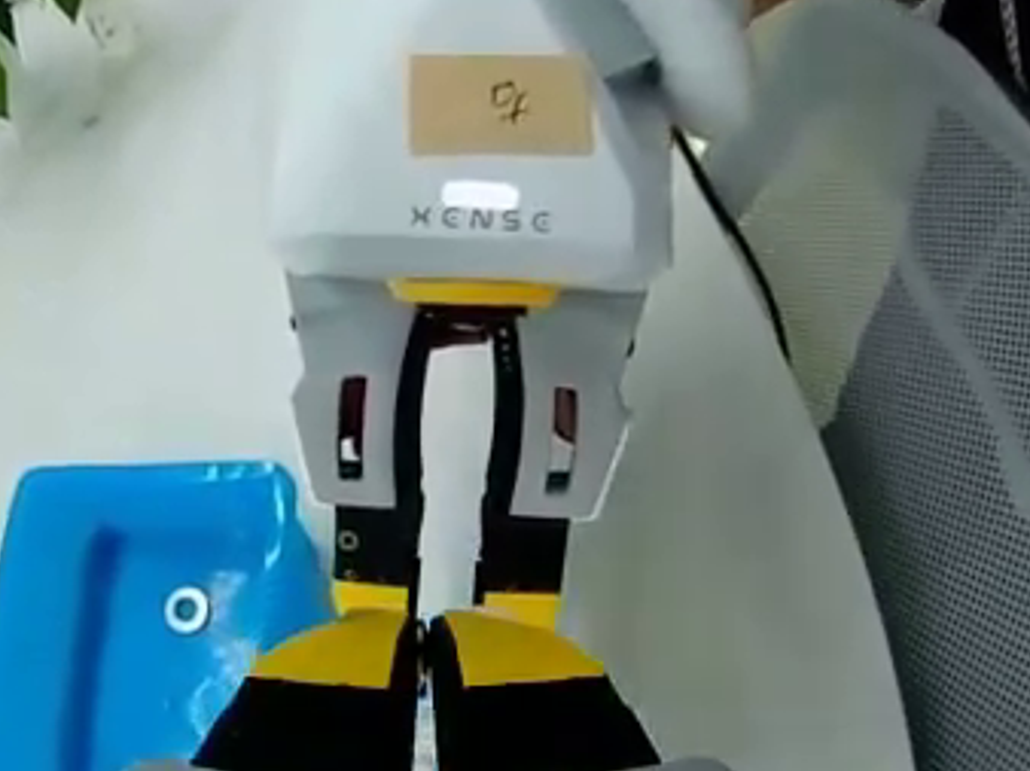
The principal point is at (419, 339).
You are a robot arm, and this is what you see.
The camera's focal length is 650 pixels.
What is the 3D position of the tan sticker relative to the camera, given as x, y, z in centimetres with axes x right, y down, z forward? (0.7, -3.0, 8.6)
